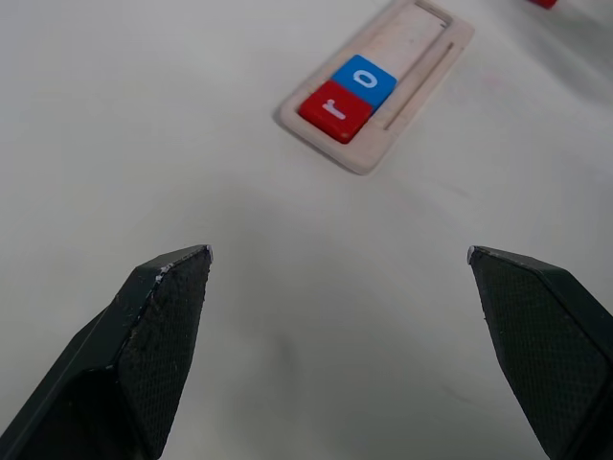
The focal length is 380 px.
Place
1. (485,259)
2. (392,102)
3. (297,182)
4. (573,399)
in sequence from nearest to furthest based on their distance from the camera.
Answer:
(573,399)
(485,259)
(297,182)
(392,102)

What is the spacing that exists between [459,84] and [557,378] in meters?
0.209

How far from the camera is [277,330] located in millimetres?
141

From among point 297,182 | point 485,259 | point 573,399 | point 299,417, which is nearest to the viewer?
point 573,399

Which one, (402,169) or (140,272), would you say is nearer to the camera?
(140,272)

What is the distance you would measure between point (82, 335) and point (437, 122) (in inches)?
8.10

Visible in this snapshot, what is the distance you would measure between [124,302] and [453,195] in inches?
6.79

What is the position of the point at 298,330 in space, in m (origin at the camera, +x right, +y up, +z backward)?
(-0.003, -0.037, -0.143)

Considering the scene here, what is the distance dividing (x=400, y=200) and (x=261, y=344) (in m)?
0.099

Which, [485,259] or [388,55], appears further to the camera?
[388,55]

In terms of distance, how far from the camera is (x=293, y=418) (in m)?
0.127

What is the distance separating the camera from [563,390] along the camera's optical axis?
6.5cm

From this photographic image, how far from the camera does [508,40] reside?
263mm

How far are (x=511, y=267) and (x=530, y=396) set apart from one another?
0.026 metres

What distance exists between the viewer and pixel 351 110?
0.667 ft

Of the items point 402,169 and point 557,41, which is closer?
point 402,169

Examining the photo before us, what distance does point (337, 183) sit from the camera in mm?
185

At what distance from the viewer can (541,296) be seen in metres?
0.071

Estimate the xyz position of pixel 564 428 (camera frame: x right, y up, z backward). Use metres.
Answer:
(0.044, -0.034, -0.065)

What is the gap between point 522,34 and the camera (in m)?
0.270

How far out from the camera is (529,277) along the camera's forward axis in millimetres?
75

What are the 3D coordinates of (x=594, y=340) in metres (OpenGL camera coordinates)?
(0.045, -0.017, -0.059)
